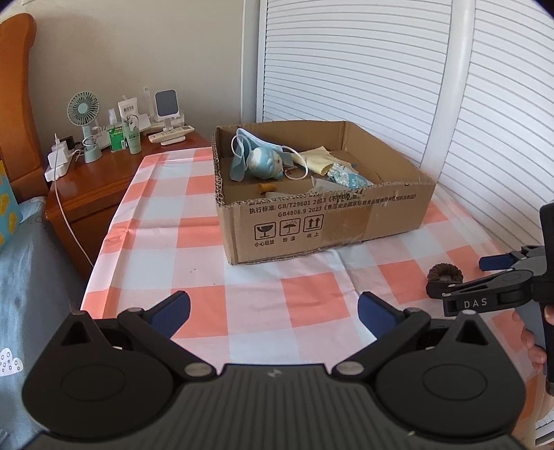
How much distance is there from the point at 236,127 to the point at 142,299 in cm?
31.1

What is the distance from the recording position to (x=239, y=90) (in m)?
0.96

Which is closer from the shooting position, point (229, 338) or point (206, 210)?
point (229, 338)

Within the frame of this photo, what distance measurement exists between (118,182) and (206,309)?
449 mm

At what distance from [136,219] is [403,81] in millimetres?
615

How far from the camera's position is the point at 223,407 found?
0.152ft

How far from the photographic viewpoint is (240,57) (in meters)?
0.87

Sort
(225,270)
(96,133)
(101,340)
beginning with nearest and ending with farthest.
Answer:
1. (101,340)
2. (225,270)
3. (96,133)

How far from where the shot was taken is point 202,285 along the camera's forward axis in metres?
0.25

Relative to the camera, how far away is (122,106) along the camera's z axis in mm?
526

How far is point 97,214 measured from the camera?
51.2 cm

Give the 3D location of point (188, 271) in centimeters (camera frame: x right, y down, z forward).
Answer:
(-9.1, 4.2, 25.9)

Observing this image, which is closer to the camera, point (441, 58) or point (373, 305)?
point (373, 305)

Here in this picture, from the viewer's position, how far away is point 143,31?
1.966 feet

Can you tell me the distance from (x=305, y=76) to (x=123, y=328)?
0.86 meters

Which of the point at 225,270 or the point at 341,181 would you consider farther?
the point at 341,181

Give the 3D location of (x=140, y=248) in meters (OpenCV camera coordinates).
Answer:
(-0.159, 0.019, 0.278)

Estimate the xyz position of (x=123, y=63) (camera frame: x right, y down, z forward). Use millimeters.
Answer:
(-518, -583, 632)

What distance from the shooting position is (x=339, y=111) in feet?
2.23

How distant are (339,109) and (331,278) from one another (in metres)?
0.60

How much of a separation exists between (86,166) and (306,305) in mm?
708

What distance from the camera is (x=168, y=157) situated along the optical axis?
0.46 metres

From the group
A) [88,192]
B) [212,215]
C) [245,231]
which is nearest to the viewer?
[245,231]
